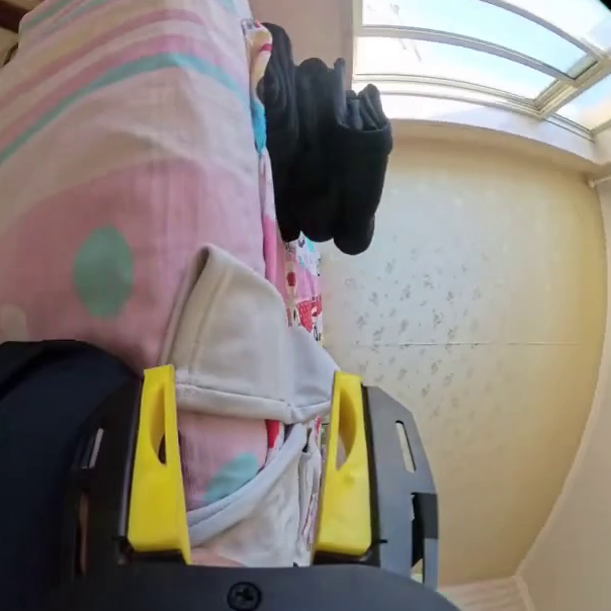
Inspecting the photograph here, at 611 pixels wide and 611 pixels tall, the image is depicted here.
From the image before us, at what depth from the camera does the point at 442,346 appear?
6.831 ft

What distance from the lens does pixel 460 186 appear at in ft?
6.24

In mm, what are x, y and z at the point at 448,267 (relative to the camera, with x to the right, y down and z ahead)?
(1050, -314, 2012)

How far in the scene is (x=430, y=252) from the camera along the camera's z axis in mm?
2014

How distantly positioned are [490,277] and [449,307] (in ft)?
1.32

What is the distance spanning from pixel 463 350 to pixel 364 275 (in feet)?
3.16

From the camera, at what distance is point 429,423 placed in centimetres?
215.0

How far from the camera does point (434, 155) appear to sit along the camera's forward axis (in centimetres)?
188.3

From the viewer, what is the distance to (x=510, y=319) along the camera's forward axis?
1.98 meters

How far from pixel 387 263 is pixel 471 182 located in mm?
912

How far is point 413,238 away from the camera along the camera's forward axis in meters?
2.01

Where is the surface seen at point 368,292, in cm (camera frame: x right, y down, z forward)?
(46.3, -10.1, 210.7)

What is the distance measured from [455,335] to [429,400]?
0.55 meters

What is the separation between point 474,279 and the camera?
1996 mm

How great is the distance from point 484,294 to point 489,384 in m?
0.72

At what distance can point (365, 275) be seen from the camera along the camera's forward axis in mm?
2091

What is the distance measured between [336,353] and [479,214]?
4.988 ft

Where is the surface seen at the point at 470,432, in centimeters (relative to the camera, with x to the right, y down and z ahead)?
(147.9, 99.3, 211.0)
